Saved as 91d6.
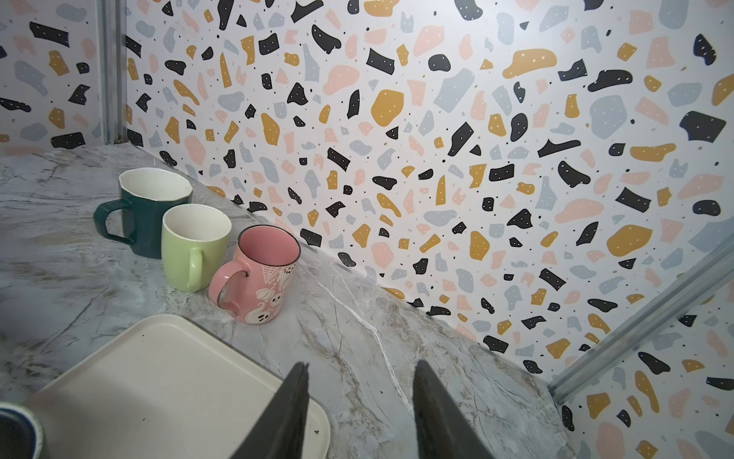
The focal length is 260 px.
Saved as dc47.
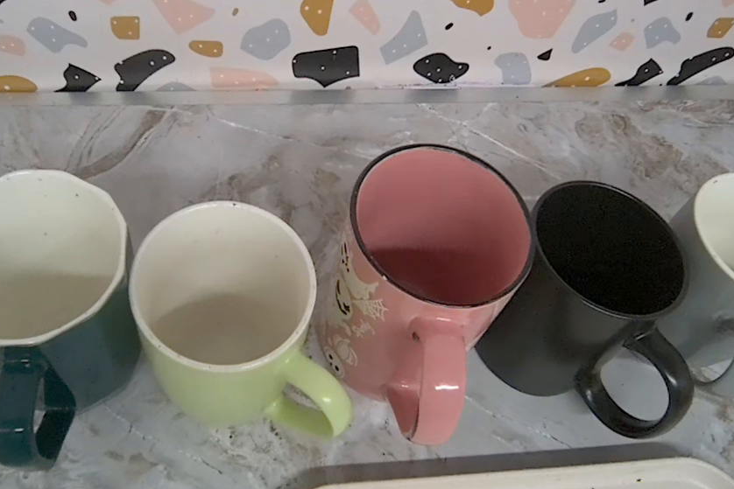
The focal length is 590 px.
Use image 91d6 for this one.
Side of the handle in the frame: left.
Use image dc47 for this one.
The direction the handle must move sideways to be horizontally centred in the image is left.
